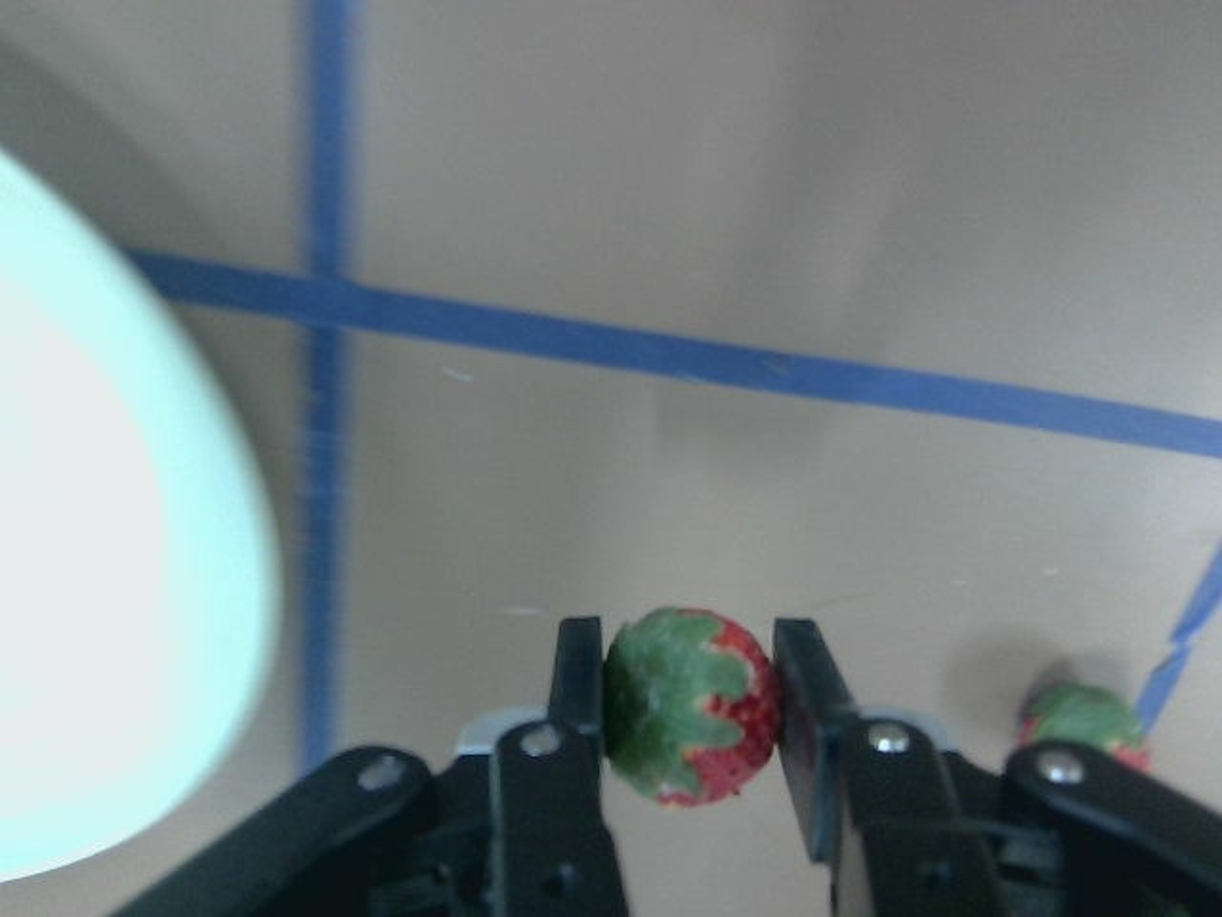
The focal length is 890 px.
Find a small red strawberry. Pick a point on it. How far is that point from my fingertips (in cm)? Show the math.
Where the fingertips would meet: at (690, 673), depth ≈ 15.9 cm
Small red strawberry: at (690, 679), depth ≈ 13.9 cm
Forward = object depth - fingertip depth = 13.9 - 15.9 = -2.0 cm
Right of the fingertips ≈ -0.2 cm
Down from the fingertips ≈ -0.4 cm
Straight-line distance = √(forward² + right² + down²) = √((-2.0)² + (-0.2)² + (-0.4)²) = 2.0 cm
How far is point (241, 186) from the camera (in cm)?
17.6
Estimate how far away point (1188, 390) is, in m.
0.22
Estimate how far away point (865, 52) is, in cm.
17.8
